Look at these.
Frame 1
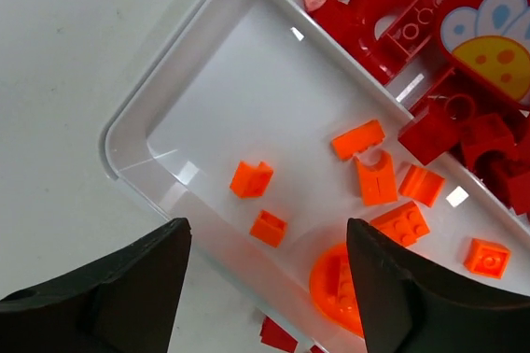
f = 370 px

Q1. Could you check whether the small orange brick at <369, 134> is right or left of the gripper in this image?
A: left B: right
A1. B

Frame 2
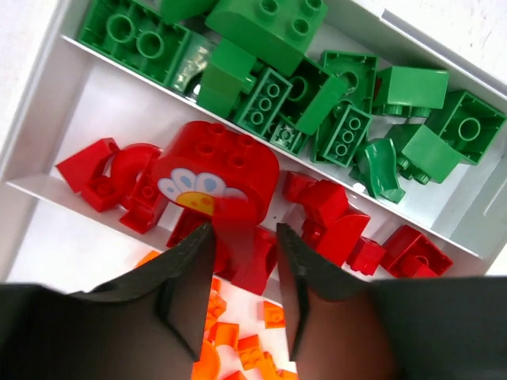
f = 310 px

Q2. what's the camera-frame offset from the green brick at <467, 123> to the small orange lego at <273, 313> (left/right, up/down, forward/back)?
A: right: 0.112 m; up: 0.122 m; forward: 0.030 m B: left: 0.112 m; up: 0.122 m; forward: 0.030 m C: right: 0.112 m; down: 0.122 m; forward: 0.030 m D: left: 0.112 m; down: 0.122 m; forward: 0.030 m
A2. D

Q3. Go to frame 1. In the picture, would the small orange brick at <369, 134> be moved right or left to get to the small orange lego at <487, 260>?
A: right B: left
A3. A

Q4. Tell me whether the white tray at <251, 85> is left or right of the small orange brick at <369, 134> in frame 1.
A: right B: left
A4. B

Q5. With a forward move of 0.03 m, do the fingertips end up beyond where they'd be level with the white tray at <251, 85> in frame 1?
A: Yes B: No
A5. B

